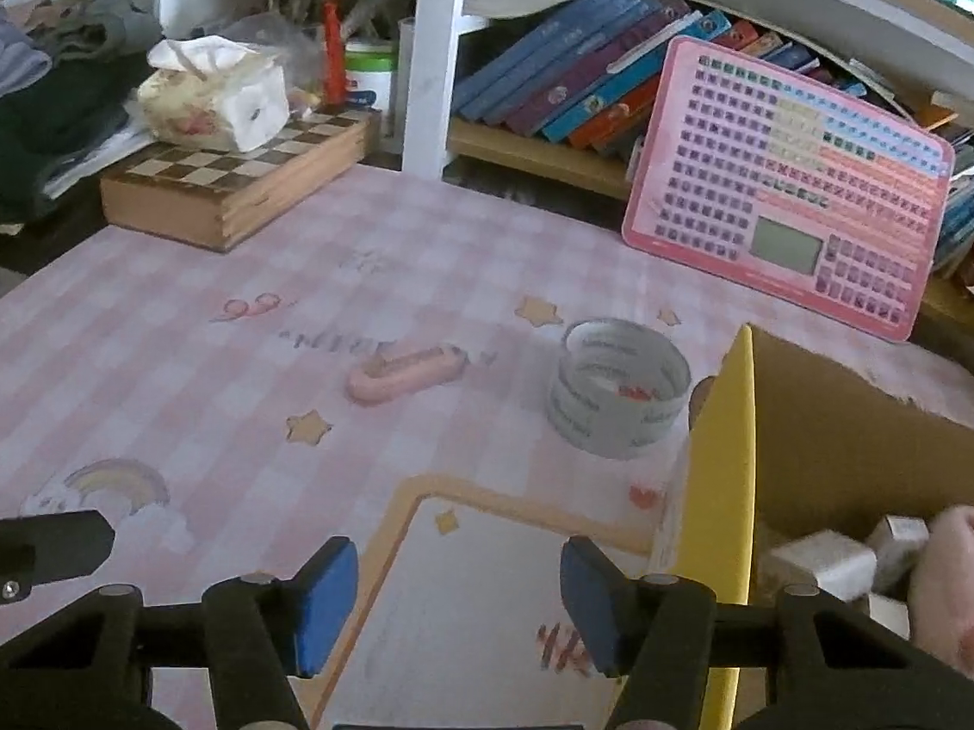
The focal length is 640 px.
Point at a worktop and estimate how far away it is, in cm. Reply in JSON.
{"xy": [176, 359], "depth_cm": 37.9}
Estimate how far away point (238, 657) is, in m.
0.07
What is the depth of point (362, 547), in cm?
29.7
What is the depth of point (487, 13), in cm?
54.3
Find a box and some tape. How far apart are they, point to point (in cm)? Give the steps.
Box: at (723, 505), depth ≈ 20.6 cm
Tape: at (616, 398), depth ≈ 33.9 cm
Gap across the image ≈ 3.8 cm
Depth gap = 33.9 − 20.6 = 13.3 cm
Total distance = √(gap across the image² + depth gap²) = √(3.8² + 13.3²) = 13.8 cm
